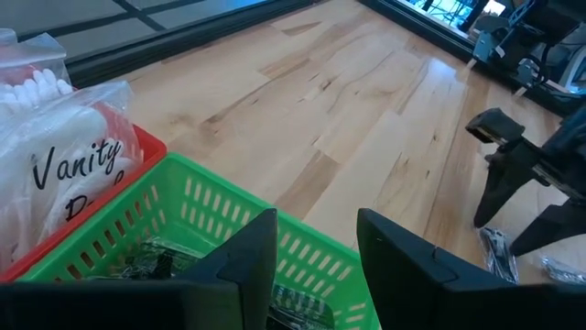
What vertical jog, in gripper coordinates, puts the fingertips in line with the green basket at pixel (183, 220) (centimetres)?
Down by 5.0 cm

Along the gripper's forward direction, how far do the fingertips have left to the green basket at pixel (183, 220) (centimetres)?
8.6 cm

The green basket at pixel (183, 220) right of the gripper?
No

